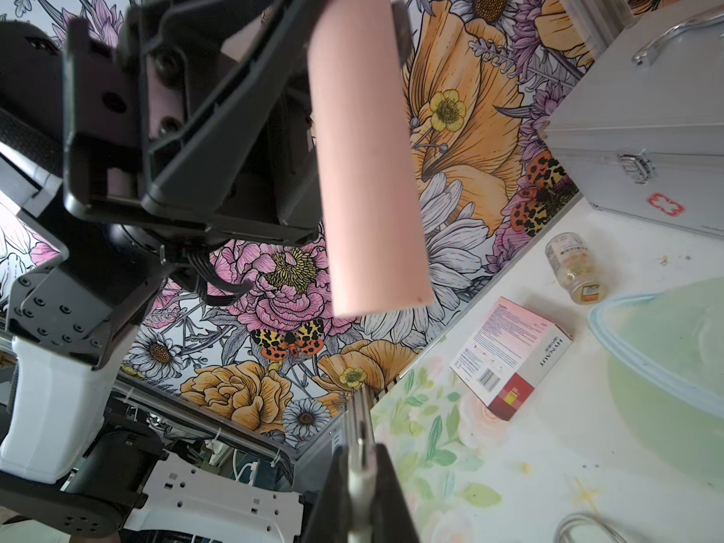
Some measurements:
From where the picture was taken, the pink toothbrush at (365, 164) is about 0.070 m away.
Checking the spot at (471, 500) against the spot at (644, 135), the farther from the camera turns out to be the spot at (471, 500).
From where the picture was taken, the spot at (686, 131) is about 0.259 m away.
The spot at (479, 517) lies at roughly 0.362 m from the camera.
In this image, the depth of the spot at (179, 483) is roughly 0.342 m.
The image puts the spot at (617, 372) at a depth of 0.337 m.
